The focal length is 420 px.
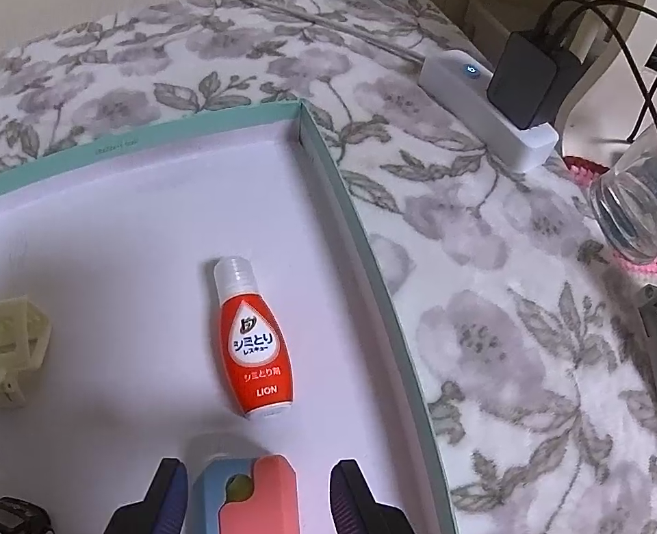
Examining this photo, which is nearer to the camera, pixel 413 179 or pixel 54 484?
pixel 54 484

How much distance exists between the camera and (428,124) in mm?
297

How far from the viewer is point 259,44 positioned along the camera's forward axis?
333 millimetres

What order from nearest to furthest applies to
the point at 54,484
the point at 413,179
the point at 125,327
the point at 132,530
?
the point at 132,530 → the point at 54,484 → the point at 125,327 → the point at 413,179

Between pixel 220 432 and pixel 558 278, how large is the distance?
0.719ft

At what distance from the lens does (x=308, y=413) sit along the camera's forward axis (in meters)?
0.18

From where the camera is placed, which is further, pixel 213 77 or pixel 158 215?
pixel 213 77

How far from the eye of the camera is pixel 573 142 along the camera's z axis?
1.052 ft

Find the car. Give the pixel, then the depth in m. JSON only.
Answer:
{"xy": [18, 528], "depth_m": 0.111}

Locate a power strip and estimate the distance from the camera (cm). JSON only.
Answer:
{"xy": [487, 110], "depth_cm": 28.2}

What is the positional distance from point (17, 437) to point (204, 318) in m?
0.11

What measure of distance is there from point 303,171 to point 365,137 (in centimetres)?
5.8

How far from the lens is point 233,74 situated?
0.31 metres

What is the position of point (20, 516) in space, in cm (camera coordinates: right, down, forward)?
(-12.6, 9.8, 11.6)

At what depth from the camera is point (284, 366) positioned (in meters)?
0.17

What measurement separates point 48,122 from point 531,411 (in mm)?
381

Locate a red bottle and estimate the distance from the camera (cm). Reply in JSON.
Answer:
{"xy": [252, 346], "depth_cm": 16.9}

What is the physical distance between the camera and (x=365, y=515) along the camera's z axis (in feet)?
0.27

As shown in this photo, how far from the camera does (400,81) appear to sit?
0.32 m

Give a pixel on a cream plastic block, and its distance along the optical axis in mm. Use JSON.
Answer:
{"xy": [1, 343], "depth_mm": 152}

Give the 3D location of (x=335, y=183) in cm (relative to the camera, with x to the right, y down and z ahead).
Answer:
(0.4, -4.4, 22.0)
